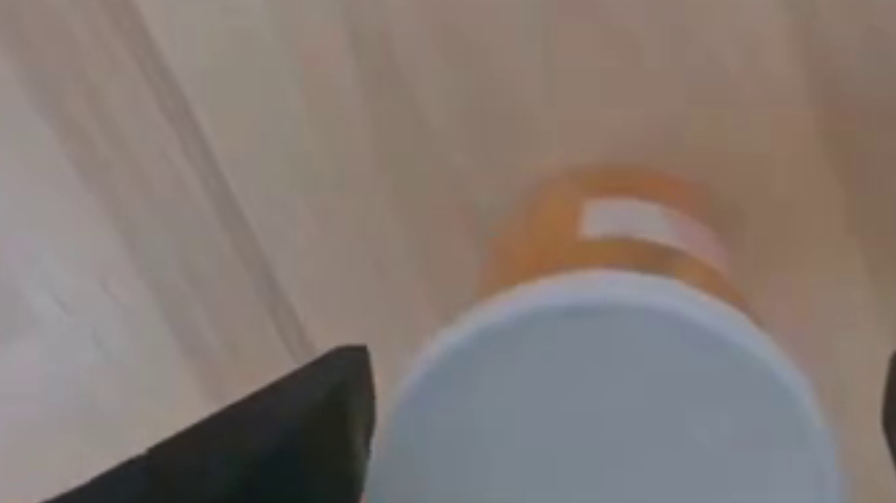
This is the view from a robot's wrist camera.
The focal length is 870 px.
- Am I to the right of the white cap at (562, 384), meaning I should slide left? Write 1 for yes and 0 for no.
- 1
